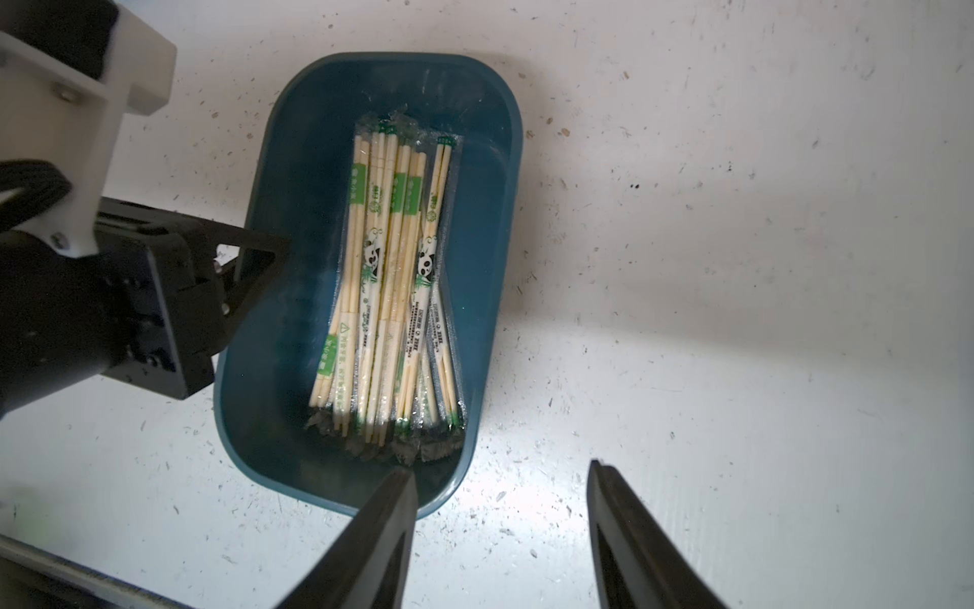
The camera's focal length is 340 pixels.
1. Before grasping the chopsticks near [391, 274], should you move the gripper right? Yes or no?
No
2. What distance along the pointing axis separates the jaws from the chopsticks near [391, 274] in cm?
16.9 cm
